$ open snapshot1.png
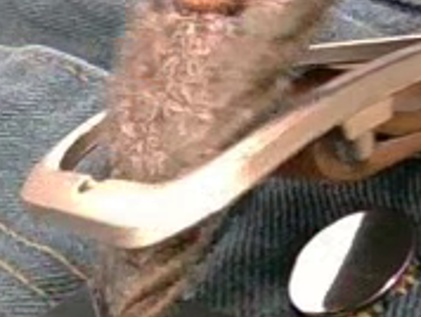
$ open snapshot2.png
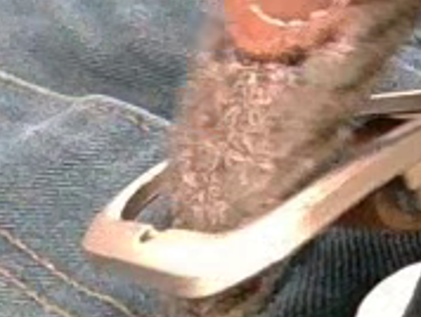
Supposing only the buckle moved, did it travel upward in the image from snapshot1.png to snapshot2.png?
No.
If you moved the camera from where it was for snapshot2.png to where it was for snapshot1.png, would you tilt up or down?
Down.
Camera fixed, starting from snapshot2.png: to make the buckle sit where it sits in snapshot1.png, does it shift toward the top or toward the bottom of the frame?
Toward the top.
